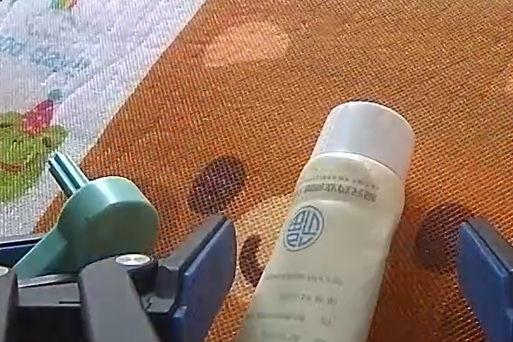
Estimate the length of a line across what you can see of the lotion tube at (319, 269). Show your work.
Actual size ≈ 2.5 cm
Endpoints: (271, 251), (379, 293)
Size in the image = sqrt((379 - 271)^2 + (293 - 251)^2) = 116 px
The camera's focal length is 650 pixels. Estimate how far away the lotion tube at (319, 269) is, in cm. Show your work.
Distance from the camera = focal length * actual size / size in the image = 650 * 2.5 / 116 = 14.0 cm
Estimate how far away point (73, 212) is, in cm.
15.2
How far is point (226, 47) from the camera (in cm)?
26.1
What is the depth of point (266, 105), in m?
0.232
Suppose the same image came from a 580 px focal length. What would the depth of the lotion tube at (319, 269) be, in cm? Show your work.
Distance from the camera = focal length * actual size / size in the image = 580 * 2.5 / 116 = 12.5 cm
